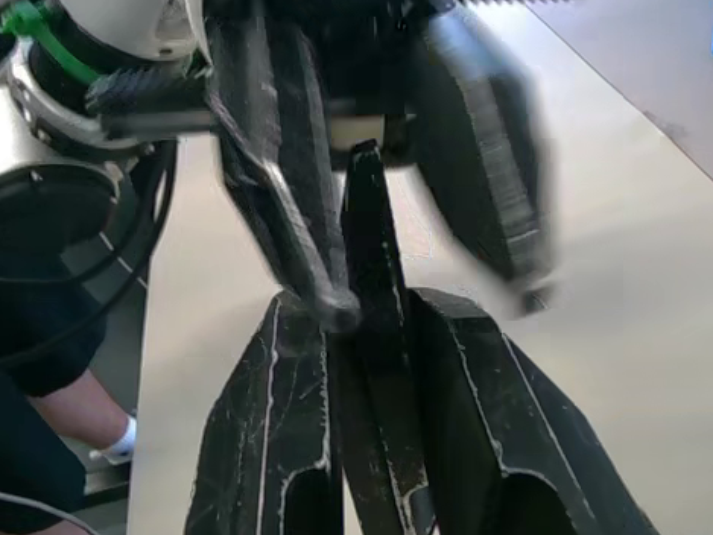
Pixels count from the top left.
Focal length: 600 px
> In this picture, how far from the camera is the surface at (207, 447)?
Roughly 63 millimeters.
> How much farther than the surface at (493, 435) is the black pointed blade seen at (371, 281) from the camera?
Something like 20 millimeters.
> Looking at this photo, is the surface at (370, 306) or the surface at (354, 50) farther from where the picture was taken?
the surface at (354, 50)
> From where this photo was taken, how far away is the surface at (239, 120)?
Looks like 88 millimeters.
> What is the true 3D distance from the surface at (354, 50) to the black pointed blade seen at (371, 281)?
Close to 51 millimeters.
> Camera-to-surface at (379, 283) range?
Estimated at 84 millimeters.
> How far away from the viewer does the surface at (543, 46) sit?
The camera is 518 millimeters from the surface at (543, 46).
